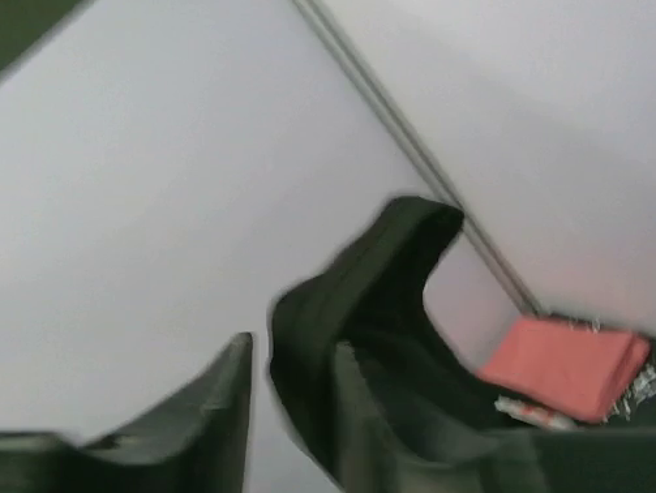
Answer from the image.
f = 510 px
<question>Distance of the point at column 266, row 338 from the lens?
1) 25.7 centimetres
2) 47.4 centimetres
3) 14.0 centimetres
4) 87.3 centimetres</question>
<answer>4</answer>
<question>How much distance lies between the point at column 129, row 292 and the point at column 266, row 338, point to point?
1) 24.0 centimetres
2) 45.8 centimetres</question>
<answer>1</answer>
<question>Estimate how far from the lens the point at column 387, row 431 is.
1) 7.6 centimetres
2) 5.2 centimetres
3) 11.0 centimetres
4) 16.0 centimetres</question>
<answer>1</answer>
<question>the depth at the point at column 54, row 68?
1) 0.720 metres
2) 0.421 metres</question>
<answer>1</answer>
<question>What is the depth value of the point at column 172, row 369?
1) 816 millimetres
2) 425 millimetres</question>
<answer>1</answer>
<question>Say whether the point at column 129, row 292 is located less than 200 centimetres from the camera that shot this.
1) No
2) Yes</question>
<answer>2</answer>
